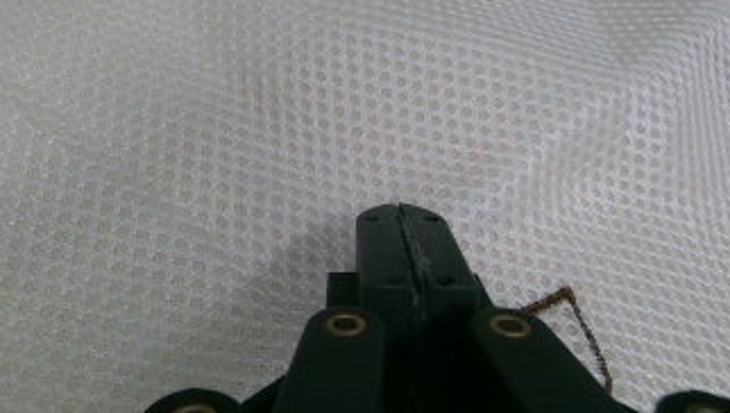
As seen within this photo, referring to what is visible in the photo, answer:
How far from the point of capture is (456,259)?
82mm

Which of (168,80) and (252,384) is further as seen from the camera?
(168,80)

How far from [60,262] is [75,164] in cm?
2.4

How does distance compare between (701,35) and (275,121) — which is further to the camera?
(701,35)

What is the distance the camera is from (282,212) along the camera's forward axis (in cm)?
11.7

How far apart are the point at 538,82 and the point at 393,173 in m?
0.053

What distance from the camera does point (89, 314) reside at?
100mm

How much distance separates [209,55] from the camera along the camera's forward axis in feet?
0.430

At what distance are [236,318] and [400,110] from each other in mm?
68

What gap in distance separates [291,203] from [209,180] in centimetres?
2.0

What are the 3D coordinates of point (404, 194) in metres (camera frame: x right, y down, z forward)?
(0.010, -0.003, 0.126)

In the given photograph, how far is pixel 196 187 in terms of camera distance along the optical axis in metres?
0.115

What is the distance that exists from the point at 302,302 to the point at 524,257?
0.194 ft

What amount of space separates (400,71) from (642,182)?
0.247ft

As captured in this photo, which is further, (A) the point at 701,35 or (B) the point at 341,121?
(A) the point at 701,35

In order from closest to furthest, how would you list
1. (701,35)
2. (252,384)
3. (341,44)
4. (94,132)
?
(252,384)
(94,132)
(341,44)
(701,35)

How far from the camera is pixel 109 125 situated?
0.388ft

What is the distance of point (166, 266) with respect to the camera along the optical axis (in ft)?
0.351

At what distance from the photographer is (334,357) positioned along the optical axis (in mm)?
64

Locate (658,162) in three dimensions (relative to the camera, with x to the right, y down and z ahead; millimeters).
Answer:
(84, -13, 143)

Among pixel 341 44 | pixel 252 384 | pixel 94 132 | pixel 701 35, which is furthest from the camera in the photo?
pixel 701 35

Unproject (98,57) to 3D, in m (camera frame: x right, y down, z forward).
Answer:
(-0.069, -0.038, 0.125)

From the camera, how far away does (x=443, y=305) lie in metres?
0.076
